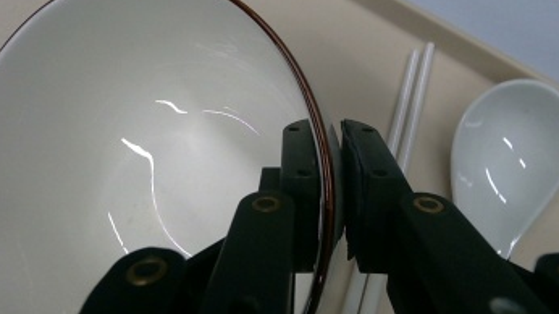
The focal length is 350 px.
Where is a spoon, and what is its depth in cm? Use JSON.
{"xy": [514, 146], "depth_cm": 13.6}
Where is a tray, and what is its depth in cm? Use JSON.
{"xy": [351, 29], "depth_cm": 17.5}
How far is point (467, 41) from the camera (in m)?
0.154
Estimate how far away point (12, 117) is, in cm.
14.6
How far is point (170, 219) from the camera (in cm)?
16.8
